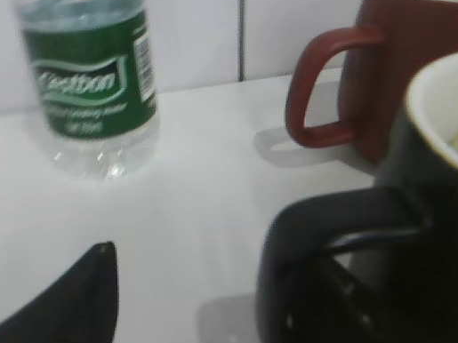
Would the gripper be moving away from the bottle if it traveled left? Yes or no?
no
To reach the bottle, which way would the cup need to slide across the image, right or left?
left
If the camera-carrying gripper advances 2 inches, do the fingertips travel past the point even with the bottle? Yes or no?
no
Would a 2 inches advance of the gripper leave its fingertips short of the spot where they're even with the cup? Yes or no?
yes
